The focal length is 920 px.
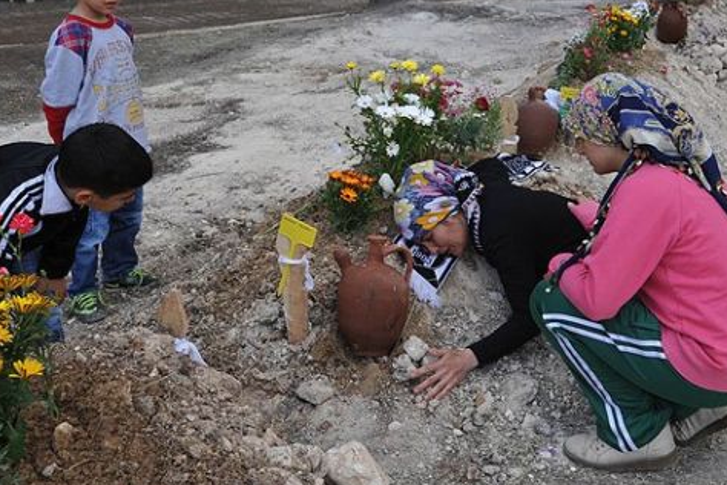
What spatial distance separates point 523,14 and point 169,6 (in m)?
5.62

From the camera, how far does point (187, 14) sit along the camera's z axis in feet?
43.2

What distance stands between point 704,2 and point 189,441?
928 centimetres

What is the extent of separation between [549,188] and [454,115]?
59cm

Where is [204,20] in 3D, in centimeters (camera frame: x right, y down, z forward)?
(-218, -305, 1255)

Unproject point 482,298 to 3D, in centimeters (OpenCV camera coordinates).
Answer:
(49, 23, 382)

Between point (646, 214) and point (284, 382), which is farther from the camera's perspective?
point (284, 382)

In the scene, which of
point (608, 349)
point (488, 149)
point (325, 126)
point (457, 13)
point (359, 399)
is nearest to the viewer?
point (608, 349)

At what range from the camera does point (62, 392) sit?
2.54m

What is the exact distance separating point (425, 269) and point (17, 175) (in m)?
1.66

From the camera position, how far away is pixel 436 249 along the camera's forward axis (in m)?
3.69

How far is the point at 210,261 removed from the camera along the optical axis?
14.8 feet

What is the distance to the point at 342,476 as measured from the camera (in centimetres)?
260

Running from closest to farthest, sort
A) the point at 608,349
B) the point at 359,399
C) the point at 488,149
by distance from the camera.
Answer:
the point at 608,349, the point at 359,399, the point at 488,149

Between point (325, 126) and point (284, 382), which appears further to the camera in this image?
point (325, 126)

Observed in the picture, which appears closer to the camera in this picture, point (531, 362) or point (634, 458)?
point (634, 458)

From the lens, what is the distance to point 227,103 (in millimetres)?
7734

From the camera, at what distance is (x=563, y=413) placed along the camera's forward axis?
11.1 ft

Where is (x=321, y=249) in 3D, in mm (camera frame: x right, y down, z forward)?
(-181, 30, 3953)

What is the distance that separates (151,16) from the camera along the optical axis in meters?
13.0

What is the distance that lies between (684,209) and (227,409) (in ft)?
4.83

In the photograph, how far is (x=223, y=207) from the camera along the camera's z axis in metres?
5.28

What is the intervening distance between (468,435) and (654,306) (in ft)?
2.83
